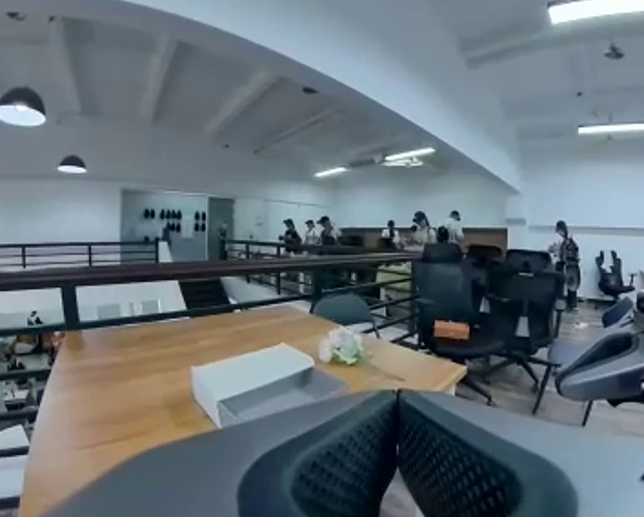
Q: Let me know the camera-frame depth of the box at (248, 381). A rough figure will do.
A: Approximately 0.6 m
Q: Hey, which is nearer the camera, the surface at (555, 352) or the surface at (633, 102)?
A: The surface at (555, 352)
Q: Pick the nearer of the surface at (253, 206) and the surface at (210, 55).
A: The surface at (210, 55)
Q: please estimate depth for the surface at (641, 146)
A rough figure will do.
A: Approximately 2.7 m
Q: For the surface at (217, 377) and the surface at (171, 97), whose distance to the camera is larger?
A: The surface at (171, 97)
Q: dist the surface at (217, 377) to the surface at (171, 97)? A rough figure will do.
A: Approximately 6.5 m
